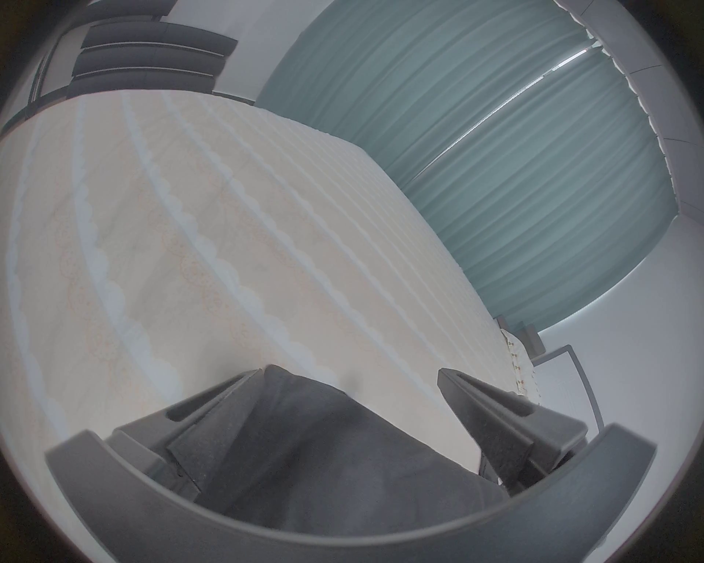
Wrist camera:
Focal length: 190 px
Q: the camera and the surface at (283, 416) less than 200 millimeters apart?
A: yes
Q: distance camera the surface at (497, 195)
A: That's 1017 millimeters.
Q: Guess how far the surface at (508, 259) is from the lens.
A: It's 1164 millimeters away.
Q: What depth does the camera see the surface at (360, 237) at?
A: Close to 306 millimeters.
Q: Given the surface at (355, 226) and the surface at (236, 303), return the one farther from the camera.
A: The surface at (355, 226) is the farther one.
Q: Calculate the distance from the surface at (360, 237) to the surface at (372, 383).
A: Estimated: 218 millimeters.
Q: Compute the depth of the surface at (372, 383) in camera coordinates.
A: 168 millimeters or so.
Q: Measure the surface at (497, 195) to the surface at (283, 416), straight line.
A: approx 1527 millimeters
